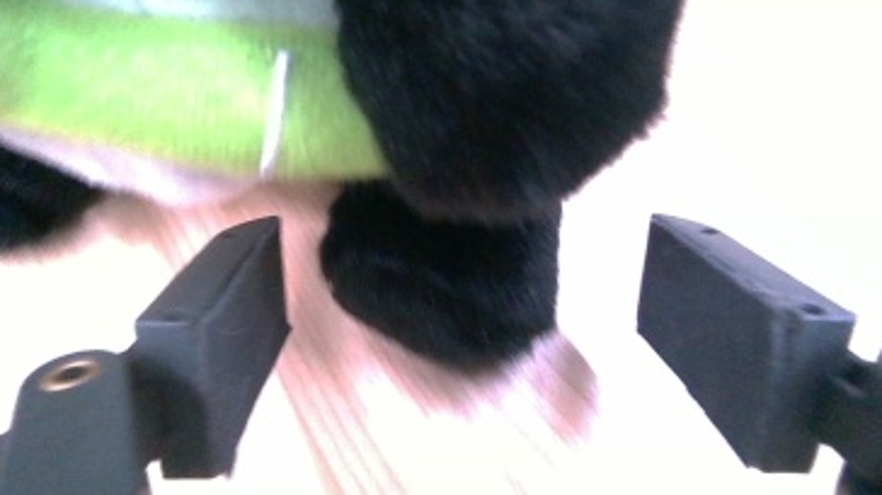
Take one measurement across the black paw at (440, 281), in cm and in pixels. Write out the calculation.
Physical size ≈ 5.2 cm
Opposite edges: (323, 265), (556, 297)
Apparent size = √((556 − 323)² + (297 − 265)²) = 235 px
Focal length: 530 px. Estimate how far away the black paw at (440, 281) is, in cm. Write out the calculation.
Depth = focal length × physical size ÷ apparent size = 530 × 5.2 ÷ 235 = 11.7 cm
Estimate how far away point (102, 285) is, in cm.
11.9
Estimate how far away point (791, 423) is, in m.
0.07
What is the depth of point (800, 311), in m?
0.06
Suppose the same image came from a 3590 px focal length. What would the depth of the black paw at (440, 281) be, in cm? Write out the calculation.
Depth = focal length × physical size ÷ apparent size = 3590 × 5.2 ÷ 235 = 79.4 cm
